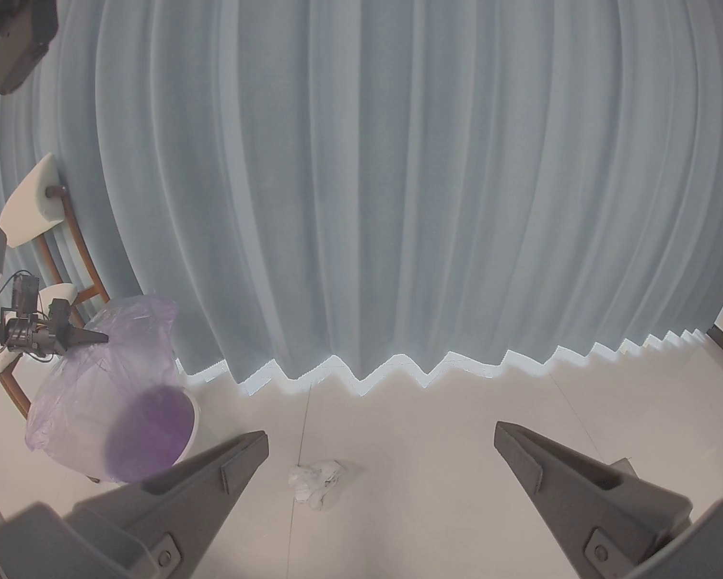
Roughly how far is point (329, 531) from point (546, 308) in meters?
0.776

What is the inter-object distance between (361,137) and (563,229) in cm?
49.6

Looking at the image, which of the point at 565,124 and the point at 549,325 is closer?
the point at 565,124

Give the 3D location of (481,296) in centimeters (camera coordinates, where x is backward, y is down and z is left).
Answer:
(-61.6, 1.7, -31.8)

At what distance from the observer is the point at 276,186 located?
485 mm

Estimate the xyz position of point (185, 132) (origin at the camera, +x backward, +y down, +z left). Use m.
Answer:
(-0.418, -0.330, 0.371)

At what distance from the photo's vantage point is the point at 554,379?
24.74 inches

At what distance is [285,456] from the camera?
52.5cm

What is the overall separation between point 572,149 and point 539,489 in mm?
625

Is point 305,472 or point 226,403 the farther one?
point 226,403

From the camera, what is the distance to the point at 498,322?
2.053 ft

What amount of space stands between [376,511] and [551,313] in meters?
0.686

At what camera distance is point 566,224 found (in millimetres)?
467

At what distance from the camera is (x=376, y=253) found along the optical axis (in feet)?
1.780

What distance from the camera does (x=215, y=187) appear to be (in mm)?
515

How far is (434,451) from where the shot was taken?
51.1 centimetres

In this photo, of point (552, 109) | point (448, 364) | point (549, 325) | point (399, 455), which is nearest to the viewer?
point (552, 109)

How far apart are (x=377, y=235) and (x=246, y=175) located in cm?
28.6

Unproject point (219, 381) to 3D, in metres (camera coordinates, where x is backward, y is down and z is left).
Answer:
(-0.740, 0.296, 0.479)

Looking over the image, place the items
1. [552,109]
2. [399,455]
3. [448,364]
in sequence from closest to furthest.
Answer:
1. [552,109]
2. [399,455]
3. [448,364]

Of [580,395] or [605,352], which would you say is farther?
[605,352]

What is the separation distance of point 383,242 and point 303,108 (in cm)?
31.9

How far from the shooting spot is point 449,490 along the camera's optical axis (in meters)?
0.424
